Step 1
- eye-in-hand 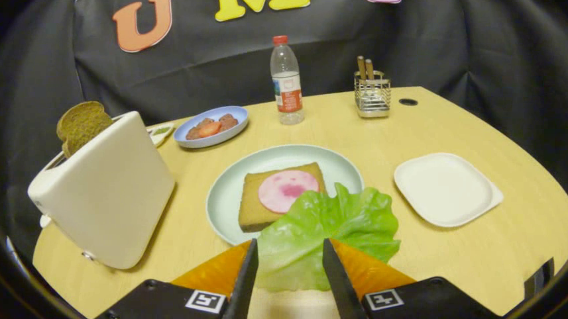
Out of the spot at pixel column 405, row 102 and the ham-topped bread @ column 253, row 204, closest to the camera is the ham-topped bread @ column 253, row 204.
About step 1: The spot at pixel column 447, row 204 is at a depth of 205 mm.
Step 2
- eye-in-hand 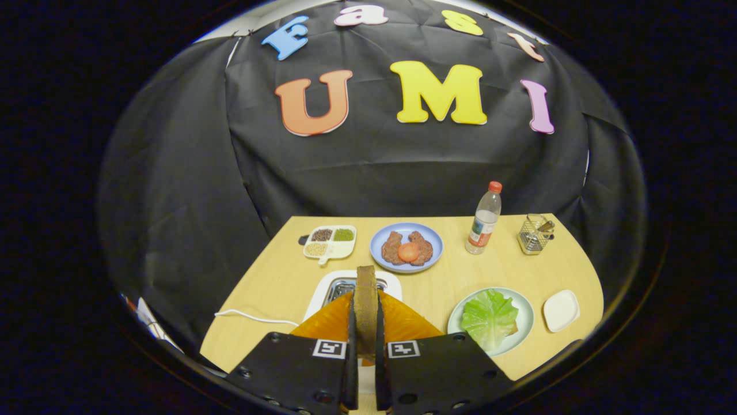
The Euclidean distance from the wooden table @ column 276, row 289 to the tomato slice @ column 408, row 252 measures 359 mm.
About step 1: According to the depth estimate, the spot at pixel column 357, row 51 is 670 mm from the camera.
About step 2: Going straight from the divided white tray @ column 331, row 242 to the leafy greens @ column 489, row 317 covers 472 mm.
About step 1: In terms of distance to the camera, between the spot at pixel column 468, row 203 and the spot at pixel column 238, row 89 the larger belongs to the spot at pixel column 238, row 89.
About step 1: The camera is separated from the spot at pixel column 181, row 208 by 292 mm.
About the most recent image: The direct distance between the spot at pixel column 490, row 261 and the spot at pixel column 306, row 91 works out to 908 mm.
